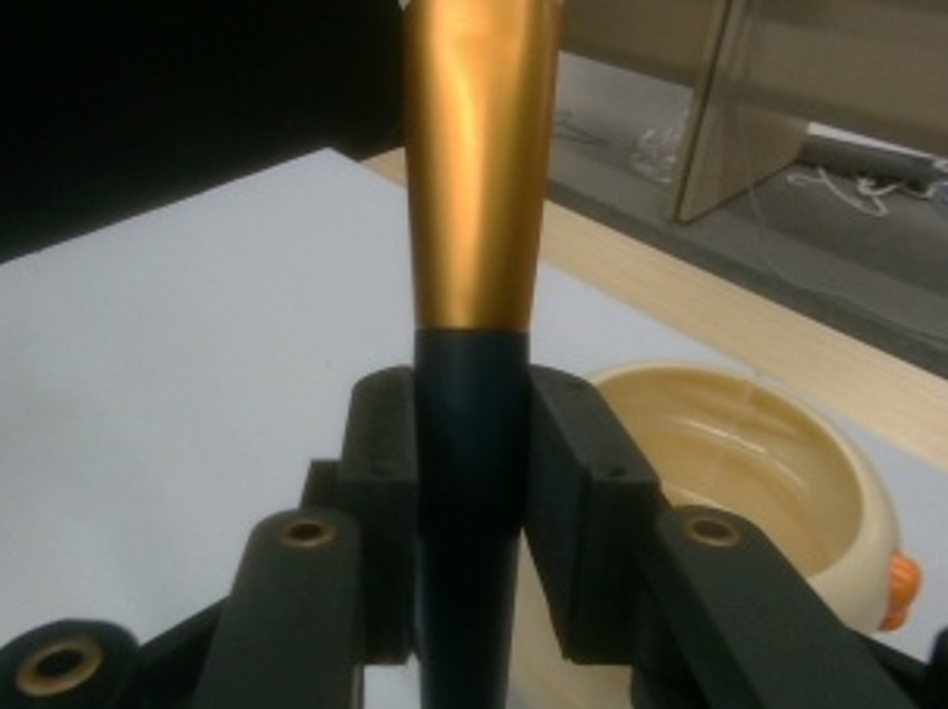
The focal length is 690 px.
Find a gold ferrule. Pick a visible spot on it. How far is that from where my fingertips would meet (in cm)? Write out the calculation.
Where the fingertips would meet: pixel (457, 415), depth ≈ 11.2 cm
Gold ferrule: pixel (481, 42), depth ≈ 7.6 cm
Ahead = object depth - fingertip depth = 7.6 - 11.2 = -3.6 cm
Right of the fingertips ≈ 0.0 cm
Down from the fingertips ≈ -4.4 cm
Distance = sqrt(ahead^2 + right^2 + down^2) = sqrt((-3.6)^2 + 0.0^2 + (-4.4)^2) = 5.7 cm
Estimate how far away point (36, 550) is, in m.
0.293
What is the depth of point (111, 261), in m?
0.460
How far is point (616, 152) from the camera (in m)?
2.175
